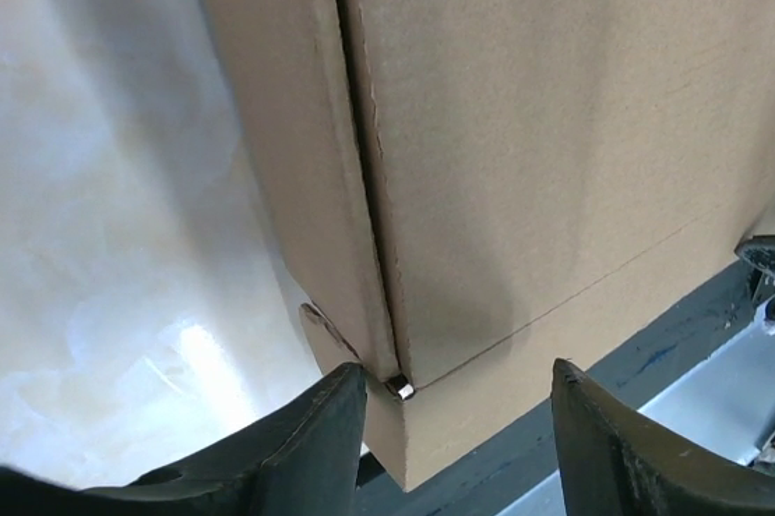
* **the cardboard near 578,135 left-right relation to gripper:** right
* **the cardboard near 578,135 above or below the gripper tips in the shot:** above
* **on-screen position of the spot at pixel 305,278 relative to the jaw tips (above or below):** above
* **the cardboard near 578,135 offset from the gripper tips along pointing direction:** 3.0 centimetres
